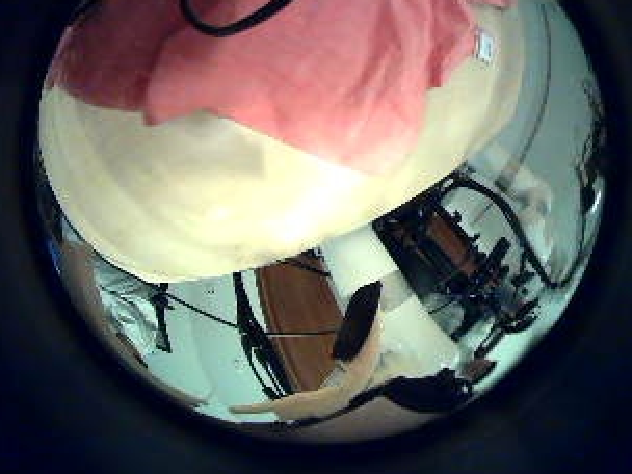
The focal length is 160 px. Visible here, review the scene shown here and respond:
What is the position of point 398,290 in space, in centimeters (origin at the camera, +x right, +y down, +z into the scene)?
(10.4, 8.0, 20.9)

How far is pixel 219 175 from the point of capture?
8.5cm

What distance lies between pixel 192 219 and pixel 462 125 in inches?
12.73

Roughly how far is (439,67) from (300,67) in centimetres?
10.3

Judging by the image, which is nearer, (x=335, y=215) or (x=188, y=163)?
(x=188, y=163)

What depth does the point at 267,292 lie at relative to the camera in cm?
147.8

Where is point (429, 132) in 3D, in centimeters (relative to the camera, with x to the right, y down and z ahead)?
(11.7, -9.0, 10.9)

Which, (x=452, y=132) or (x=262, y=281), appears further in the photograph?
(x=262, y=281)

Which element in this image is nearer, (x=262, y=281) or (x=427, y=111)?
(x=427, y=111)

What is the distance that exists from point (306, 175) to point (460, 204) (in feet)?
5.60

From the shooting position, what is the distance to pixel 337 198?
0.476 ft

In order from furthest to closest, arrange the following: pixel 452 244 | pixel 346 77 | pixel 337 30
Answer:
1. pixel 452 244
2. pixel 346 77
3. pixel 337 30

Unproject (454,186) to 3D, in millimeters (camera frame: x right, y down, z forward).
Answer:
(421, -102, 369)

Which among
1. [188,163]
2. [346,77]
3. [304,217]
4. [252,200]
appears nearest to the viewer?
[346,77]

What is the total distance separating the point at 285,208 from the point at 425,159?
0.548 feet

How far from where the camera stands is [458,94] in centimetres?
7.7

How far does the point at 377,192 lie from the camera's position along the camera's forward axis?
162 mm

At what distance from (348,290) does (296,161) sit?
0.19 m

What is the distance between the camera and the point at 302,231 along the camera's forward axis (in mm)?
176

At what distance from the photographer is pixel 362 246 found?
0.23 m

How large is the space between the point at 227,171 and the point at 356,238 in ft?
0.65

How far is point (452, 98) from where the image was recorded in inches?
3.15

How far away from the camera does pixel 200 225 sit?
121 mm
